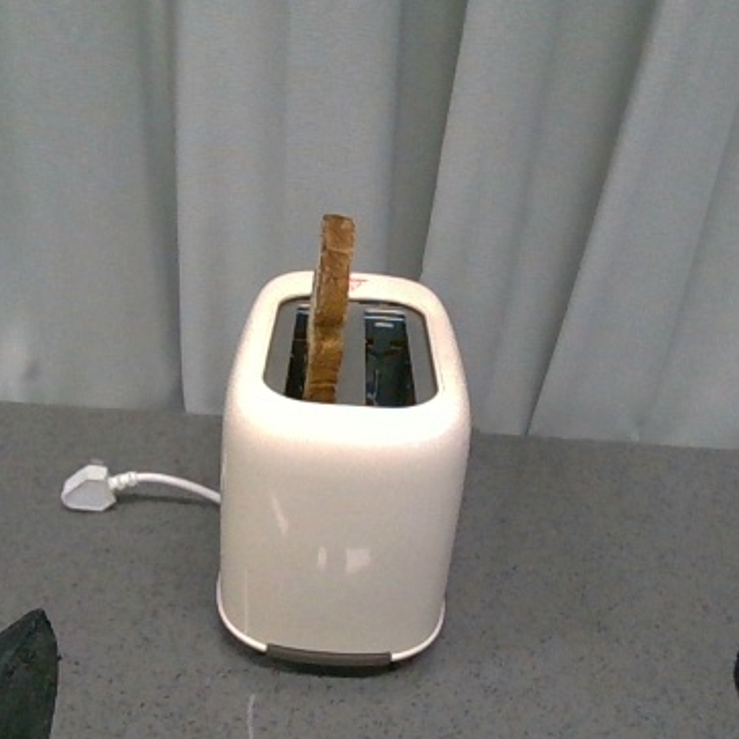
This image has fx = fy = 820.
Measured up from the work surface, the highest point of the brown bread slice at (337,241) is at nine inches.
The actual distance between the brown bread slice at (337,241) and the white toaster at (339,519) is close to five inches.
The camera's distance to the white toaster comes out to sixteen inches.
